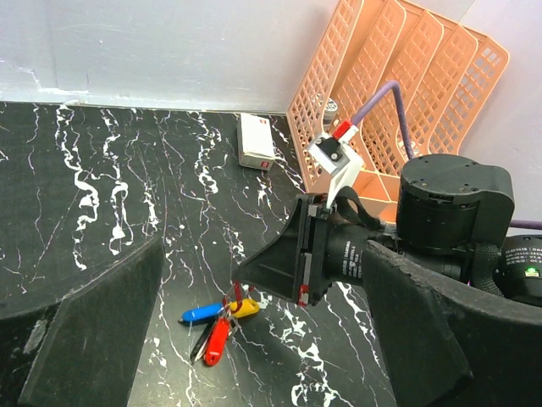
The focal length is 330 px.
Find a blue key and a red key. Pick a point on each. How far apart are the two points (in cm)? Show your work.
Blue key: at (202, 312), depth: about 37.0 cm
Red key: at (217, 339), depth: about 35.1 cm
Difference in the image plane: about 3.0 cm
Depth difference = 37.0 - 35.1 = 1.9 cm
Straight-line distance = sqrt(difference in the image plane^2 + depth difference^2) = sqrt(3.0^2 + 1.9^2) = 3.6 cm
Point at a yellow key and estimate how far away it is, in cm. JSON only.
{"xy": [245, 307], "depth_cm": 38.8}
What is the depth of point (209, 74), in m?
0.610
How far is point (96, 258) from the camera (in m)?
0.379
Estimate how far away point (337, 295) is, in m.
0.463
